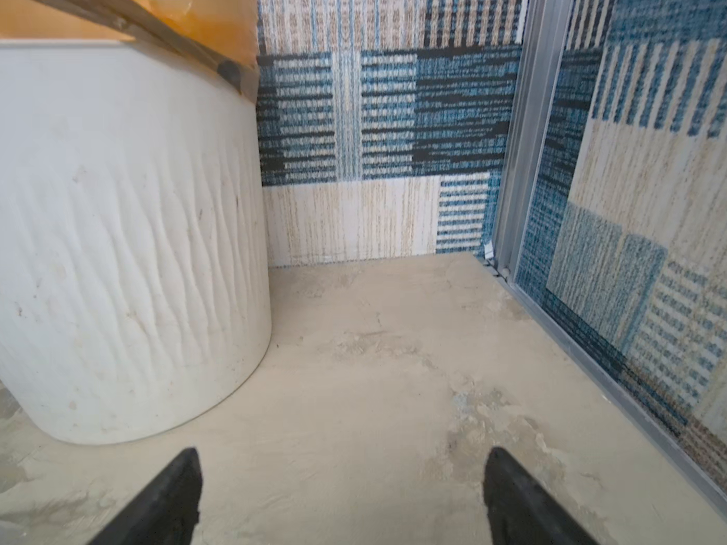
Compute the depth of the bin located at (64, 234) in camera coordinates.
Approximately 17.7 centimeters.

I need to know: is point (606, 62) nearer the camera than point (443, 106) is?
Yes.

What distance is point (297, 104) from the camera at?
Approximately 42.8 centimeters.

